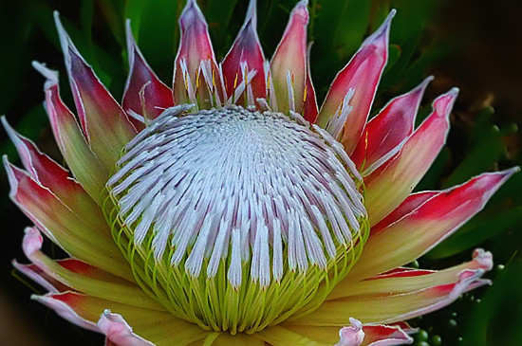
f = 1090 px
Operator: the depth at the flower center cone at (235, 216)? Answer in inches.
Robot: about 13.0 inches
Operator: How far into the scene is the pink and white pointed bract at (143, 86), counting from the camera? Answer in inches.
Robot: about 14.2 inches
Operator: Do you think pixel (380, 6) or pixel (110, 109) is closer to the camera?
Robot: pixel (110, 109)
Operator: How distant is the pink and white pointed bract at (143, 86) from the flower center cone at (235, 216)? Answer in inches.
Robot: about 2.4 inches
